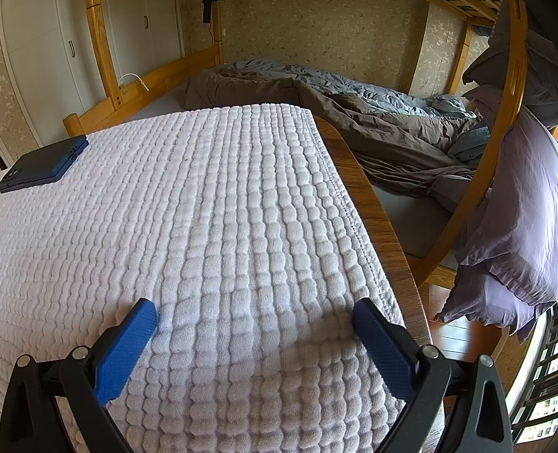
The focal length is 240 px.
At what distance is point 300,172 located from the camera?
17.7cm

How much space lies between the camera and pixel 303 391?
0.294 feet

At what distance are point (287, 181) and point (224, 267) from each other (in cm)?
7.9

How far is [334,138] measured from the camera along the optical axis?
225 millimetres

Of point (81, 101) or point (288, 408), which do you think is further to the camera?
point (81, 101)

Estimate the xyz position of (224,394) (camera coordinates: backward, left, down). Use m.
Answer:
(-0.086, 0.023, 0.075)

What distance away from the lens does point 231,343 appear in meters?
0.102

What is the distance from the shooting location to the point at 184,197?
0.155 metres

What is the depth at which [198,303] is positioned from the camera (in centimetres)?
11.2

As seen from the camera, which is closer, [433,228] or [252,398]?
[252,398]

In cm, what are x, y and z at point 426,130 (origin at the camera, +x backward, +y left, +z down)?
(-100.0, -76.9, -50.2)

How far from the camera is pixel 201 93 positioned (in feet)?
3.391

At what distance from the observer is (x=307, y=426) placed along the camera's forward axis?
0.078 m

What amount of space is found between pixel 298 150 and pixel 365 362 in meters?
0.164

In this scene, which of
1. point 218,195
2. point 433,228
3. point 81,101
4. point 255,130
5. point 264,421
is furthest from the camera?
point 81,101

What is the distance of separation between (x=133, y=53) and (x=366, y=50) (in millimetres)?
1888

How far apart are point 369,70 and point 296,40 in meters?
0.722
